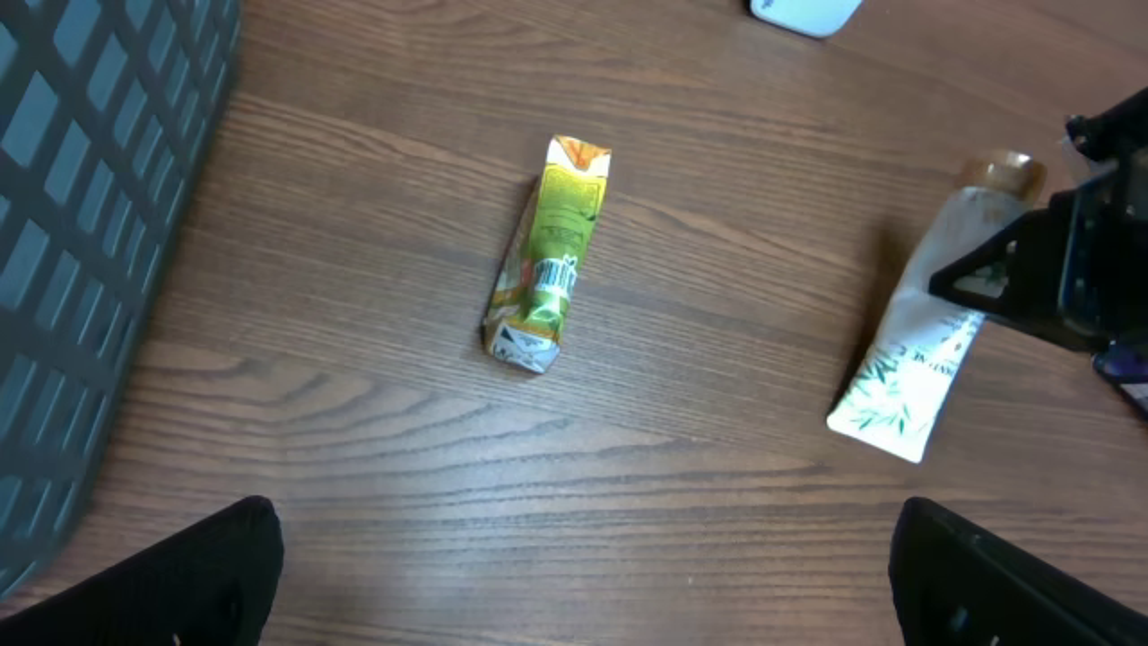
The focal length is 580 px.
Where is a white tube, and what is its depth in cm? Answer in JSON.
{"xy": [887, 410], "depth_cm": 39.5}
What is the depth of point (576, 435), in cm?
35.1
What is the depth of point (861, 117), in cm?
50.4
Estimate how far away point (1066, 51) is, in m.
0.620
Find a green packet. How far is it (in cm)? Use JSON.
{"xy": [524, 323], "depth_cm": 31.0}
